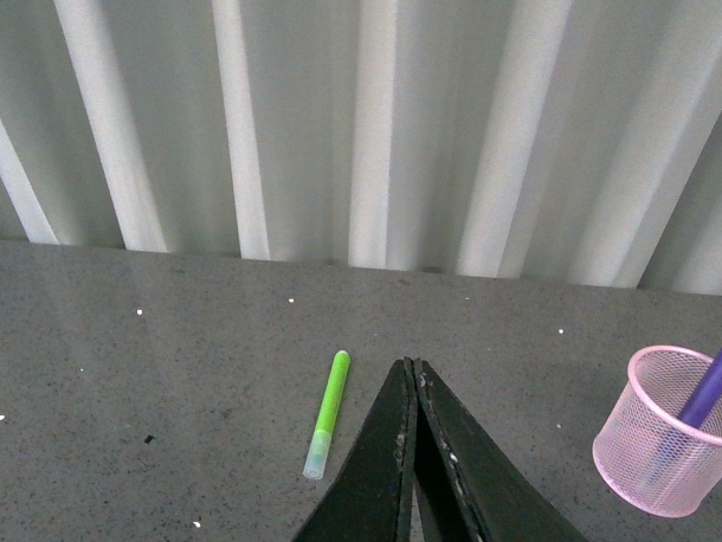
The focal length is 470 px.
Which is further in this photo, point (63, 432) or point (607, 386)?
point (607, 386)

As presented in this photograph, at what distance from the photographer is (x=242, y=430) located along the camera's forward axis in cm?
39.8

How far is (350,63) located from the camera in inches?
20.06

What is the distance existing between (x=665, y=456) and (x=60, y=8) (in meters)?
0.655

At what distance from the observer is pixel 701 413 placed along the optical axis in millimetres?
344

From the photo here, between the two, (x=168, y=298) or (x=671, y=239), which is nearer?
(x=168, y=298)

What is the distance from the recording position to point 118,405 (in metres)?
0.413

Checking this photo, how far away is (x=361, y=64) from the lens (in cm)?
49.5

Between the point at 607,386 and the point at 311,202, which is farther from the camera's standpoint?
the point at 311,202

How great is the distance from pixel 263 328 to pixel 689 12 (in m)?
0.522

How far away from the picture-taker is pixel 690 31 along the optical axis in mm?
454

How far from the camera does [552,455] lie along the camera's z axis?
395mm

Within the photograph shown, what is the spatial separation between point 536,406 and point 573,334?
132 mm

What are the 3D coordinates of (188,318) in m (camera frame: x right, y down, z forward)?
(-0.190, 0.053, 0.519)

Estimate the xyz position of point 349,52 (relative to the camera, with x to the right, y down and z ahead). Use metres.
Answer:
(-0.012, -0.232, 0.504)

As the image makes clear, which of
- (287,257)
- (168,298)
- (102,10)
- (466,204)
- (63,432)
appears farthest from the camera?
(287,257)

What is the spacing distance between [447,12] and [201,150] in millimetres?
329

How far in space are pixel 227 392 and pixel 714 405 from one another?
1.293 feet

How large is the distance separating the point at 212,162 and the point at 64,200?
0.206 metres

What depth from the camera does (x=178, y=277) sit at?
1.926 feet

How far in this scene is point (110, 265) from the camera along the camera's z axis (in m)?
0.601

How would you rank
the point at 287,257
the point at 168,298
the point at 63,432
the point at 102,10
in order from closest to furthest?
the point at 63,432
the point at 102,10
the point at 168,298
the point at 287,257

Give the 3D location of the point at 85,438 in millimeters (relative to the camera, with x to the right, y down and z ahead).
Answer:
(-227, 138, 384)
